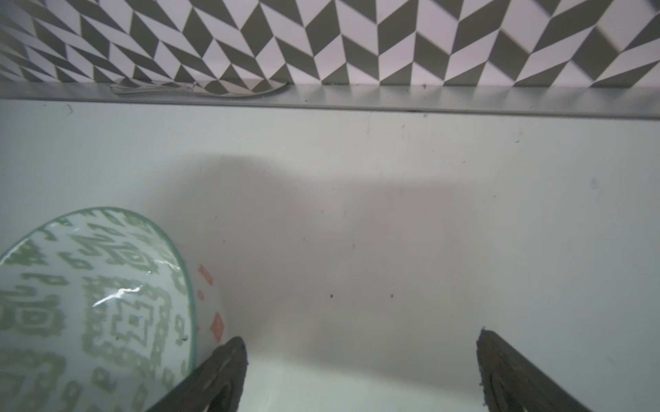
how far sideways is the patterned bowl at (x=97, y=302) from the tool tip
Maybe 14.5 centimetres left.
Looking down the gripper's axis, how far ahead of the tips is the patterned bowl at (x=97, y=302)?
3.4 centimetres from the fingertips.
